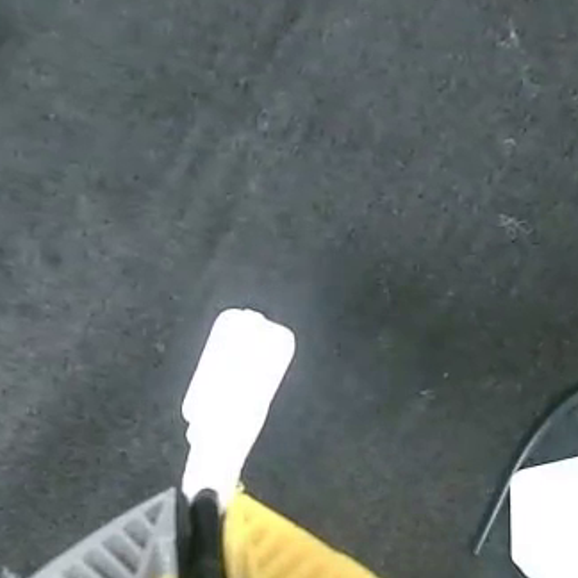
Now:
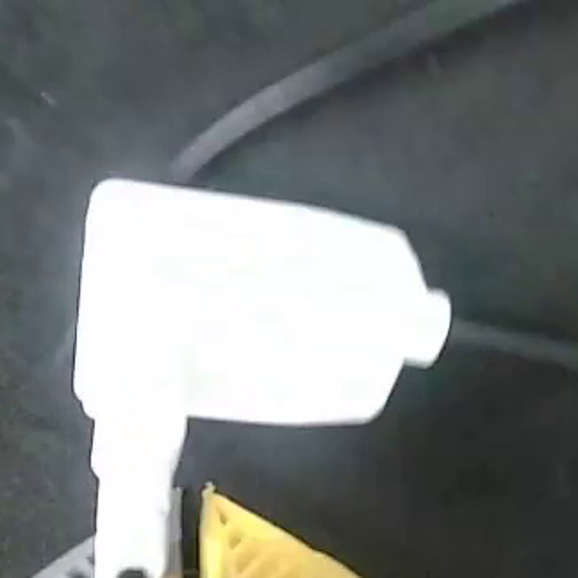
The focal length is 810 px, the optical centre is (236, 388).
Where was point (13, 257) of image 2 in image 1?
[418, 459]
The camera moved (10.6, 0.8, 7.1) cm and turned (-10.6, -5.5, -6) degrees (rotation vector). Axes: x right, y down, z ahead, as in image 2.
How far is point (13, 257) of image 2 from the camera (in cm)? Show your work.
Same point in image 1: (418, 459)
Lens distortion: small
Without the rotation = (418, 459) rotated by (10.6, 5.5, 6) degrees = (501, 332)
Parallax in x = 501 - 13 = 488 px
Pixels from centre = 501 - 236 = 265 px
Depth = (focal length · move right - pixels from centre · move ahead) / parallax = (810 · 10.6 - 265 · 7.1) / 488 = (8586 - 1881.5) / 488 = 6704.5 / 488 = 13.7 cm
